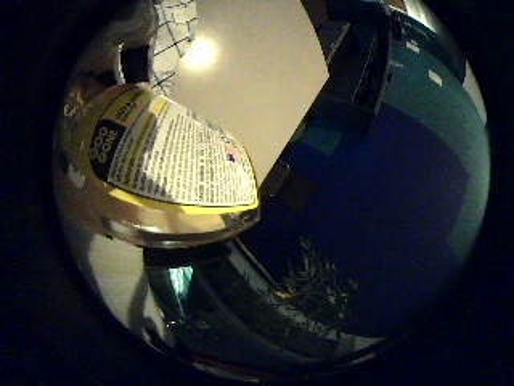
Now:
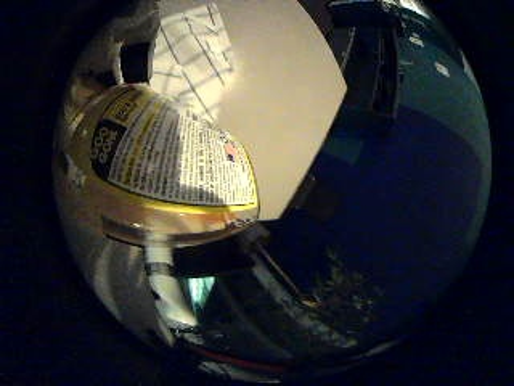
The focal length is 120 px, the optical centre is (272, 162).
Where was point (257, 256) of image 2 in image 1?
[232, 244]
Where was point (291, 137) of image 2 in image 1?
[260, 120]
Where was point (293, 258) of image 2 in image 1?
[267, 245]
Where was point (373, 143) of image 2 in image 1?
[350, 137]
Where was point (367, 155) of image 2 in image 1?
[342, 147]
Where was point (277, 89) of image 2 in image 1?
[246, 64]
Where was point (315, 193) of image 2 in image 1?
[289, 182]
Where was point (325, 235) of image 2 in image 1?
[298, 223]
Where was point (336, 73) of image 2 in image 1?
[320, 62]
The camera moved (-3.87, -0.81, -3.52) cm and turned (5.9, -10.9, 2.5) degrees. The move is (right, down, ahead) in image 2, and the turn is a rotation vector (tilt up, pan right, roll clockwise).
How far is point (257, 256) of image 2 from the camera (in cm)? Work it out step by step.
In image 1: (232, 244)
Lens distortion: too large to triangulate
Depth by eye ≈ 203.9 cm
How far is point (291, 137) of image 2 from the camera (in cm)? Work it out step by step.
In image 1: (260, 120)
Lens distortion: small
Without the rotation = (260, 120) rotated by (-5.9, 10.9, -2.5) degrees = (281, 134)
Disparity in x = 281 - 291 = -10 px
Pixels from centre = 281 - 272 = 9 px
Depth = (focal length × move right - pixels from centre × move ahead) / disparity = (120 × (-3.87) - 9 × (-3.52)) / (-10) = (-464.4 - (-31.68)) / (-10) = -432.72 / (-10) = 43.3 cm
